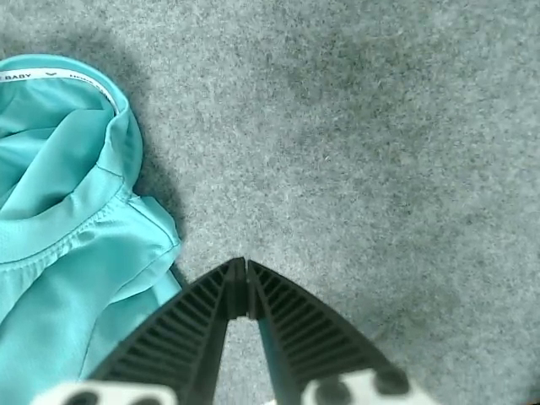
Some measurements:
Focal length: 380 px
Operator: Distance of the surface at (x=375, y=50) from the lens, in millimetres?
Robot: 224 millimetres
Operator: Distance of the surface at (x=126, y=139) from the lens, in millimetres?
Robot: 217 millimetres
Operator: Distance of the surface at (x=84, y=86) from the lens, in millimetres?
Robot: 218 millimetres
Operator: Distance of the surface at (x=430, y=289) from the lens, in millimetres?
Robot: 243 millimetres
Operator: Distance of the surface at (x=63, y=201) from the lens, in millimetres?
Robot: 182 millimetres
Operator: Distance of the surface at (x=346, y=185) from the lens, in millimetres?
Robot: 237 millimetres
